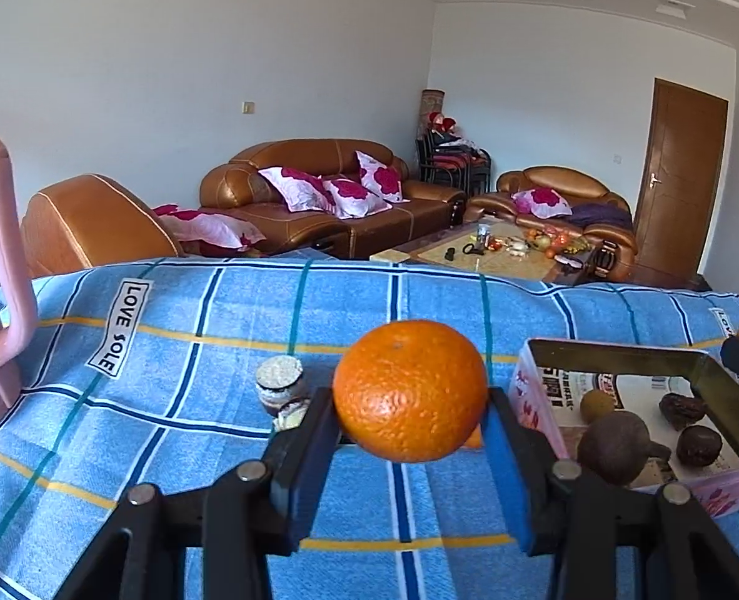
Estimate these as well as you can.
- Check whether the spot at column 271, row 489 lies at a greater depth than the spot at column 332, row 14.
- No.
- What's the depth of the spot at column 432, row 166 in this frame?
- The camera's distance to the spot at column 432, row 166 comes out to 377 cm.
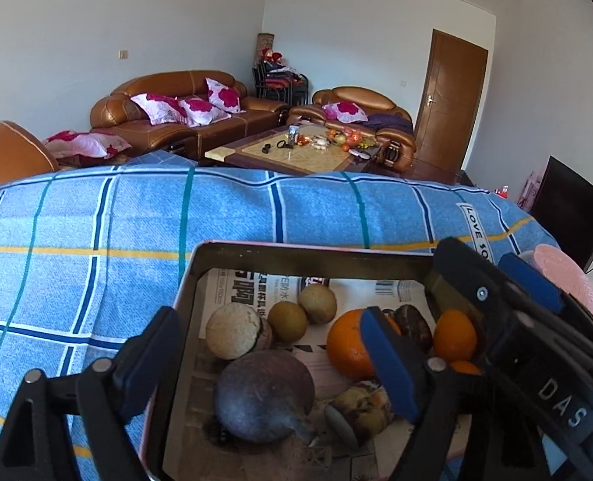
- Check whether the spot at column 411, row 116 lies at a greater depth than the spot at column 368, row 160.
- Yes.
- What's the depth of the spot at column 215, row 76 in this frame?
- The camera's distance to the spot at column 215, row 76 comes out to 260 cm.
